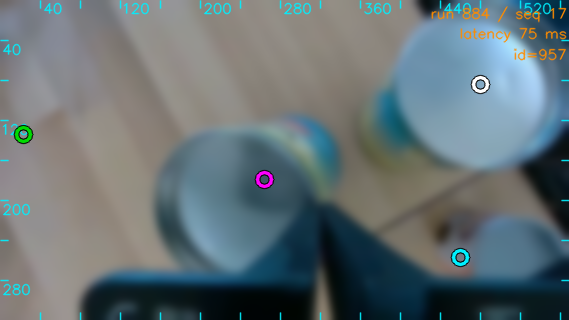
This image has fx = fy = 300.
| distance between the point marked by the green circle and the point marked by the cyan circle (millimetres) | 393 |
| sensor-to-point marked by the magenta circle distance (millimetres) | 126 |
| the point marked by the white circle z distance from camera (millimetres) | 120 |
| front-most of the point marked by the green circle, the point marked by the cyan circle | point marked by the cyan circle |
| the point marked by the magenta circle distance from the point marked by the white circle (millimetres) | 98 |
